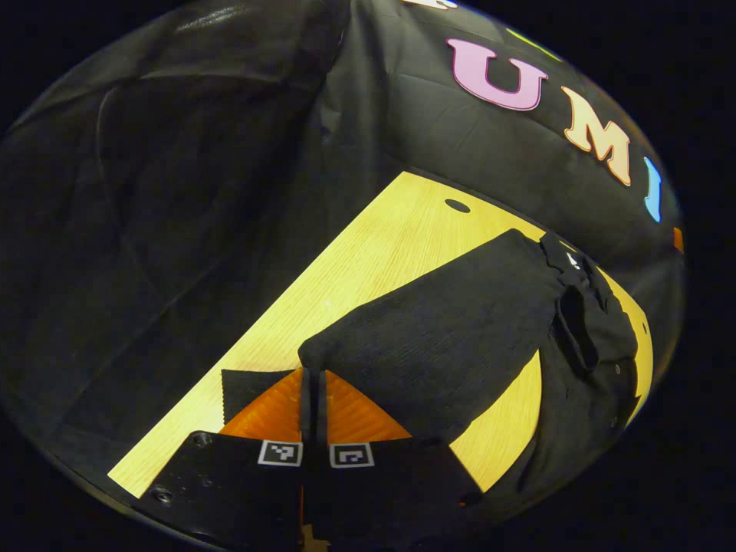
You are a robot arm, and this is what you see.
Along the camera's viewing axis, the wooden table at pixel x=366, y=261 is 22.2 centimetres out.
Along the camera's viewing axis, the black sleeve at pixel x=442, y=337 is 17.0 centimetres out.
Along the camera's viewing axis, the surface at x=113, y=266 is 14.1 centimetres out.
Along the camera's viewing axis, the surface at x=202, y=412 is 8.7 centimetres out.
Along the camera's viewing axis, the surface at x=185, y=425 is 7.7 centimetres out.
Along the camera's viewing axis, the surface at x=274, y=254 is 56.0 centimetres out.
